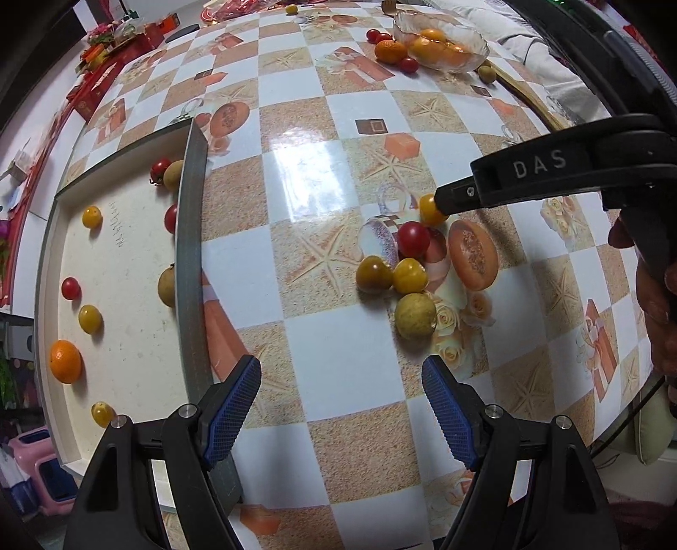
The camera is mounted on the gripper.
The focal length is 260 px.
**Farther one, the point at x=298, y=286 or the point at x=504, y=185? Reply in plain English.**
The point at x=298, y=286 is the more distant one.

**the depth at the point at x=388, y=476 (inches)? Reply in plain English.**
About 5.5 in.

**Is the separation between the point at x=227, y=333 and the camera under 3 in?**
no

**Relative to the camera, is the point at x=443, y=199 nearer than the point at x=262, y=226?**
yes

**What is the distance between the point at x=388, y=476 and the point at x=443, y=199, measured point to point (inches)? Reply in plain English.**
The distance is about 7.1 in.

**the depth at the point at x=415, y=438 (inches)? Reply in plain English.**
The camera is 5.7 in from the point at x=415, y=438.

**For the log: distance between the point at x=504, y=185 and the point at x=227, y=333 (inches)? Reply in plain English.**
Just about 6.6 in.

**Calculate the distance from the point at x=415, y=438 to the point at x=298, y=286. Report lengths in inches. Reply in plain English.**
The distance is about 4.9 in.

